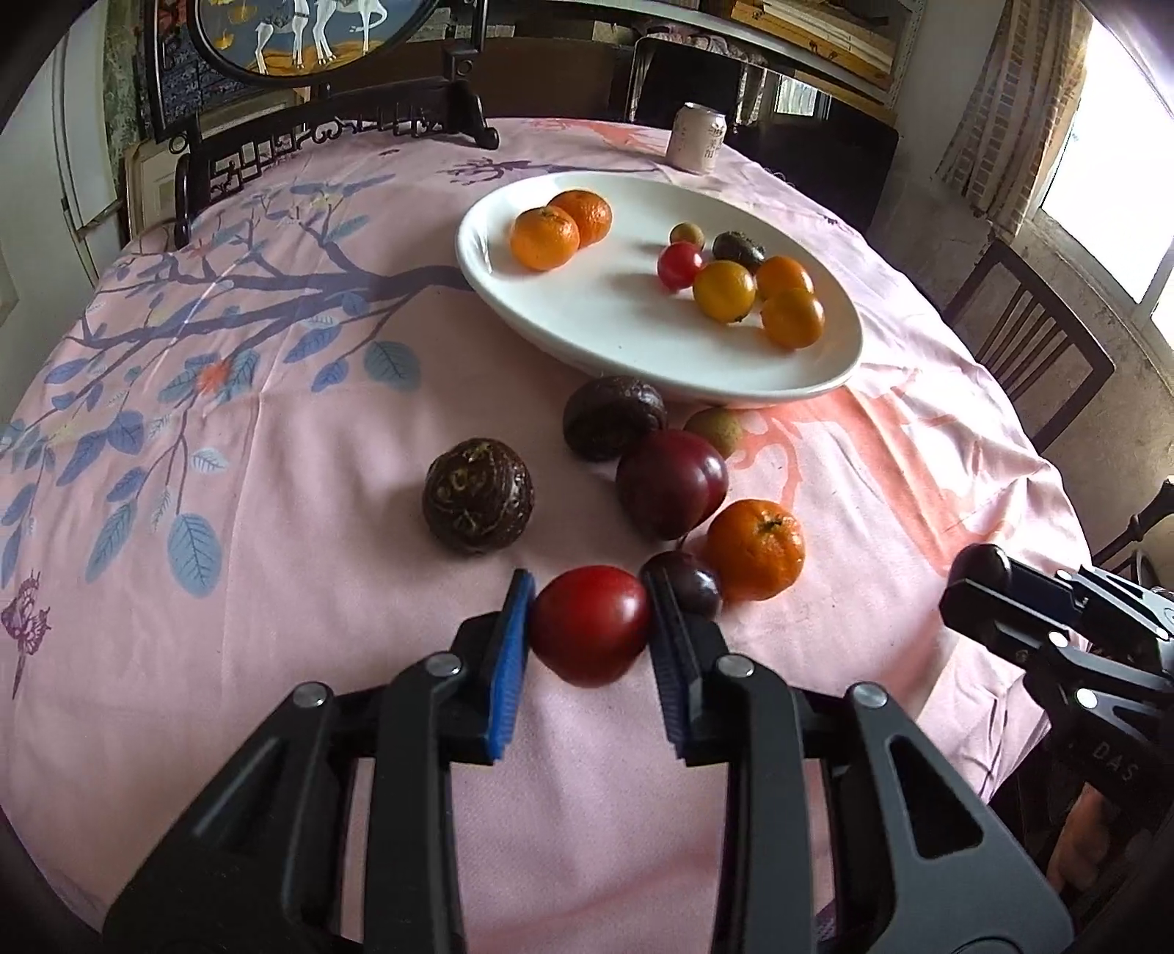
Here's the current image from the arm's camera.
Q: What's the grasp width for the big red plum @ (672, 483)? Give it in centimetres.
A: approximately 3.9cm
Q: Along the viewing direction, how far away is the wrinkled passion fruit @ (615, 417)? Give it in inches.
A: approximately 6.3in
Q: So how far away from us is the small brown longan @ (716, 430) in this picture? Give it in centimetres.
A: approximately 17.7cm
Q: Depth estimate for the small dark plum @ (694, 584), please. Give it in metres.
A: approximately 0.135m
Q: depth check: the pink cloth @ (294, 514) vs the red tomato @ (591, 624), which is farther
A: the pink cloth
